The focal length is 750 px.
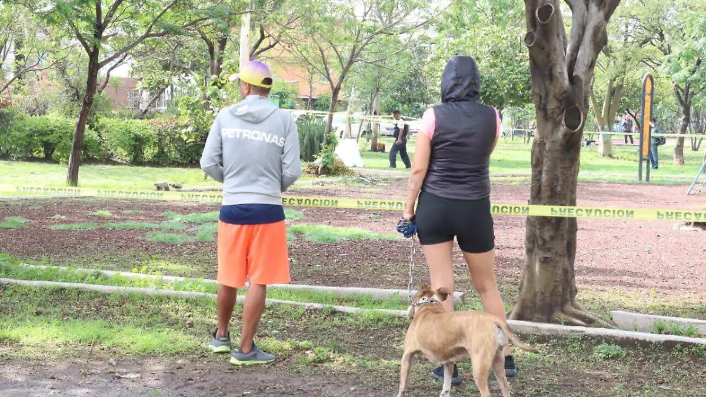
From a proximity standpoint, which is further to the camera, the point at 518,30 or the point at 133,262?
the point at 518,30

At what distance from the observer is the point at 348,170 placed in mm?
20906

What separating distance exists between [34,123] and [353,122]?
15.5 m

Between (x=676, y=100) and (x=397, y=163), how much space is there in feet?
111

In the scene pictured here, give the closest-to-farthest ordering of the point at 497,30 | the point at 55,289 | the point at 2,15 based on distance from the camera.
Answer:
the point at 55,289, the point at 2,15, the point at 497,30

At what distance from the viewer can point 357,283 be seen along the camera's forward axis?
707cm

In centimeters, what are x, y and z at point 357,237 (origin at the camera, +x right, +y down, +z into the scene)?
(6, 52, 991)

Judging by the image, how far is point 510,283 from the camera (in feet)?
24.0

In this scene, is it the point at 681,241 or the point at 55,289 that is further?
the point at 681,241

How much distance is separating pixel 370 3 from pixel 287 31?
9.86ft

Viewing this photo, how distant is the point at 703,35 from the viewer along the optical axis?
26.3 metres

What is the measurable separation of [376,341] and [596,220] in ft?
26.1

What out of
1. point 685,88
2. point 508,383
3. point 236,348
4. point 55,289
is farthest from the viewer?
point 685,88

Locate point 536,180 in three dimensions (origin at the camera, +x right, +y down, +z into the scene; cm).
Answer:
(136, -13, 554)

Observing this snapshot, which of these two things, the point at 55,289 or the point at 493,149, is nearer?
the point at 493,149

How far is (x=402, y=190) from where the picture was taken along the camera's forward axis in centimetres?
1716

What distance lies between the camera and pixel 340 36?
2288 centimetres

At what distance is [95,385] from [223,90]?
553 inches

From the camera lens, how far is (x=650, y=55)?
37.7 metres

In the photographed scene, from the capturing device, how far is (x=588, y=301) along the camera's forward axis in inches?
255

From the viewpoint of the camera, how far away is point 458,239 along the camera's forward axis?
432 centimetres

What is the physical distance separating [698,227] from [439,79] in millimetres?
22361

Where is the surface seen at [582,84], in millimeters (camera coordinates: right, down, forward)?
(1643, -816, 5359)
